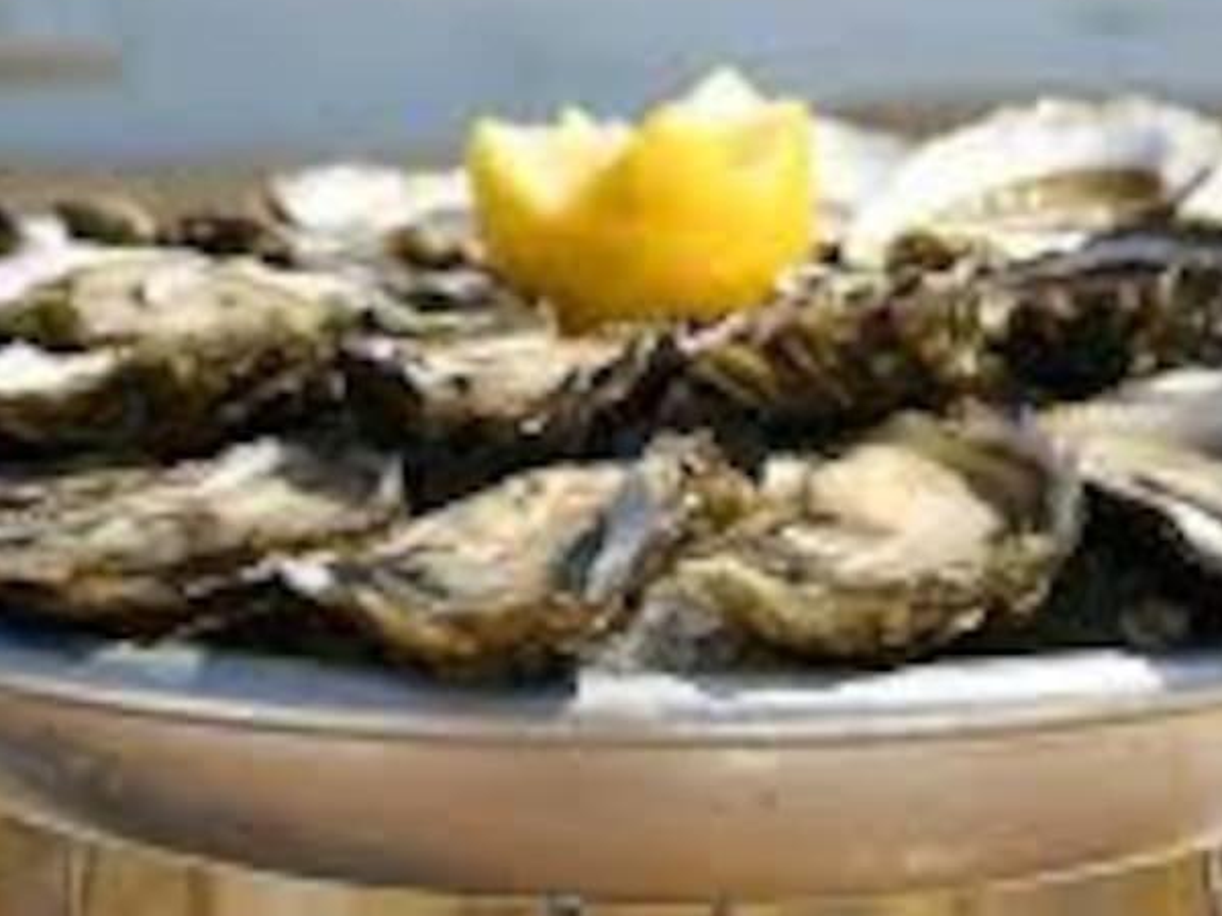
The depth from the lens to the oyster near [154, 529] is 94.2cm.
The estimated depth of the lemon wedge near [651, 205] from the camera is 96.4cm.
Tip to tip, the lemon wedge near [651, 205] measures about 6.3cm.
